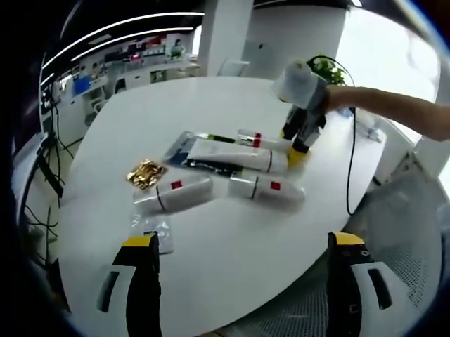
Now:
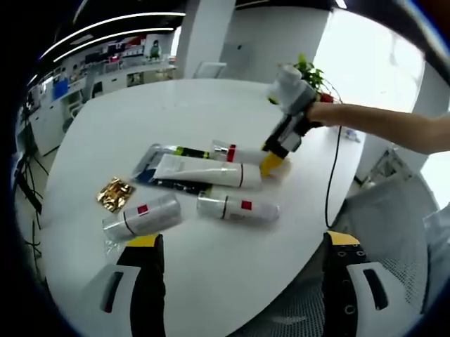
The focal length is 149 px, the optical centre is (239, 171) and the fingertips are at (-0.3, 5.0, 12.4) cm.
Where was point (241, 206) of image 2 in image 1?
[270, 187]
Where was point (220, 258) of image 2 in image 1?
[248, 235]
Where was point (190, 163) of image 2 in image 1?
[222, 147]
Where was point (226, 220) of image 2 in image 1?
[256, 199]
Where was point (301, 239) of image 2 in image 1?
[325, 221]
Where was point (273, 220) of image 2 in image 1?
[299, 201]
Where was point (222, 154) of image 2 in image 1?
[248, 142]
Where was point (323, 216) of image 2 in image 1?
[345, 202]
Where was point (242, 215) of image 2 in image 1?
[271, 195]
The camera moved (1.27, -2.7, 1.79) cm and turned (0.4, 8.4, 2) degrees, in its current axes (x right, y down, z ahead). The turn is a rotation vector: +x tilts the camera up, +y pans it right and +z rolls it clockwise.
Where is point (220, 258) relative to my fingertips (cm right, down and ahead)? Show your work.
Match in image 1: (248, 235)
Lens distortion: too large to triangulate
Depth ≈ 17.0 cm
Right of the camera ≈ -2.5 cm
Down from the camera ≈ 11.4 cm
Offset = (right, down, depth) - fingertips = (-2.5, 11.4, 17.0) - (-0.3, 5.0, 12.4) = (-2.2, 6.4, 4.6) cm
Between the fingers? no
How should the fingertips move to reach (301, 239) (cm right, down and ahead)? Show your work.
Match in image 1: (325, 221)
Lens distortion: too large to triangulate
Depth ≈ 21.3 cm
Right of the camera ≈ 10.4 cm
Down from the camera ≈ 11.2 cm
Offset = (right, down, depth) - fingertips = (10.4, 11.2, 21.3) - (-0.3, 5.0, 12.4) = (10.7, 6.2, 8.9) cm
Between the fingers? no
